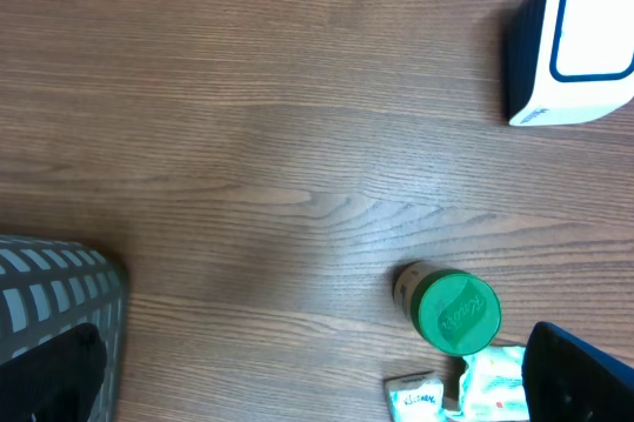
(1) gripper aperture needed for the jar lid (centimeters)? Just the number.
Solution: 6.4
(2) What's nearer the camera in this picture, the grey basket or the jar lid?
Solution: grey basket
